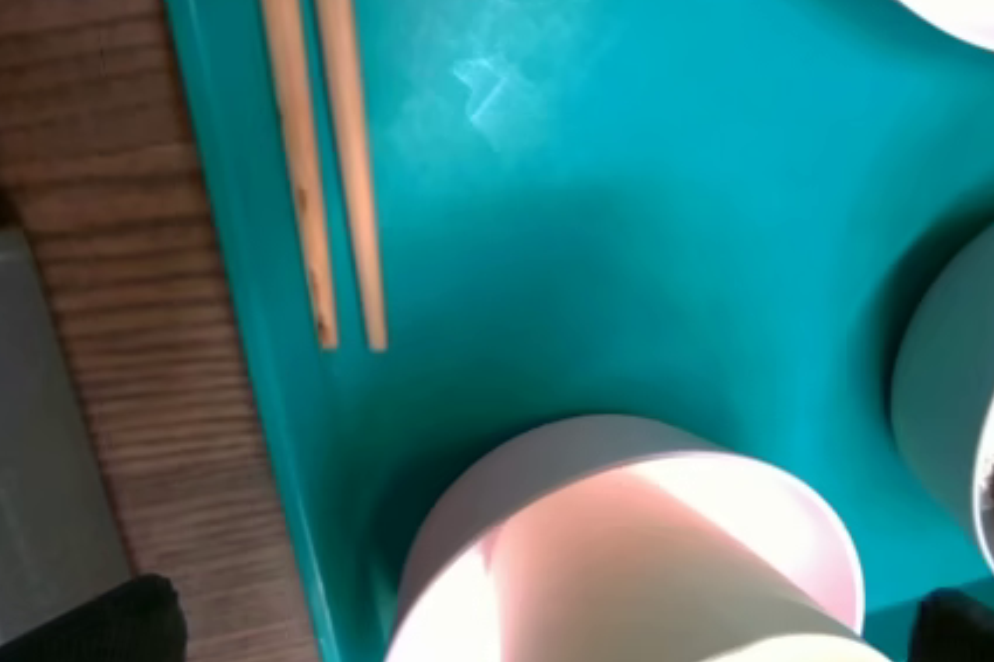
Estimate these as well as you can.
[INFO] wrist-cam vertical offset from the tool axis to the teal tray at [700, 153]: 3.3 cm up
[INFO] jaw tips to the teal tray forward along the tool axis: 11.9 cm
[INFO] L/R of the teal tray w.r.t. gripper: right
